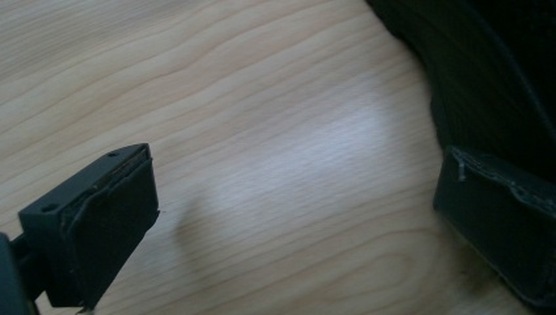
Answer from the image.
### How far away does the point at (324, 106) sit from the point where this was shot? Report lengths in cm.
approximately 11.9cm

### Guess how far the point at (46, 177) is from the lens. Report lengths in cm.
approximately 11.6cm

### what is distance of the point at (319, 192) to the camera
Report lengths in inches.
approximately 4.2in

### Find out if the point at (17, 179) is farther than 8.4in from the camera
no

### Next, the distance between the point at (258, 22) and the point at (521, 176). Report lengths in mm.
approximately 121mm

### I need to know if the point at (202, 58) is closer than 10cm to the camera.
no

